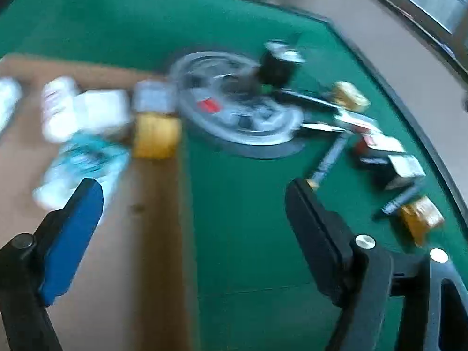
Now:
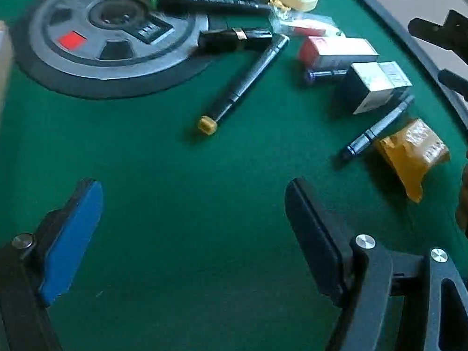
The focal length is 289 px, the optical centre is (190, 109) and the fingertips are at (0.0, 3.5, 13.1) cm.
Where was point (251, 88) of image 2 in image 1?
[330, 165]
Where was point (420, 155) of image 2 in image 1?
[425, 220]
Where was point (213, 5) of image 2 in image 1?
[306, 101]
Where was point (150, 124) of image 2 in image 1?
[272, 181]
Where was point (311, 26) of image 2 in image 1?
[362, 125]
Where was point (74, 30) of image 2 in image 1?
[210, 98]
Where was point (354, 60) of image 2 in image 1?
[389, 153]
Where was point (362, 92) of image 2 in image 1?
[393, 175]
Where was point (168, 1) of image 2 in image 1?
[276, 91]
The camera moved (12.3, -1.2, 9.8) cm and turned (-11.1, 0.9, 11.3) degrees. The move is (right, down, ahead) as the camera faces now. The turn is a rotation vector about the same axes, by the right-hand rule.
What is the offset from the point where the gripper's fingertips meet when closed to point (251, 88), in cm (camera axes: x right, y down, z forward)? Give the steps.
Same point in image 1: (330, 165)
Lens distortion: too large to triangulate
Estimated depth ~ 23.6 cm
Right of the camera = (x - centre x) * depth / focal length = (251 - 190) * 23.6 / 289 = 5.0 cm
Down from the camera = (y - centre y) * depth / focal length = (88 - 109) * 23.6 / 289 = -1.7 cm
Offset = (right, down, depth) - fingertips = (5.0, -1.7, 23.6) - (0.0, 3.5, 13.1) = (5.0, -5.2, 10.5) cm
Would the fingertips close on that exact spot? no
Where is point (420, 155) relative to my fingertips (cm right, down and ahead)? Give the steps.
Same point in image 1: (425, 220)
Lens distortion: too large to triangulate
Estimated depth ~ 18.2 cm
Right of the camera ~ 19.2 cm
Down from the camera ~ 3.9 cm
Offset = (right, down, depth) - fingertips = (19.2, 3.9, 18.2) - (0.0, 3.5, 13.1) = (19.2, 0.4, 5.1) cm
Would the fingertips close on that exact spot? no
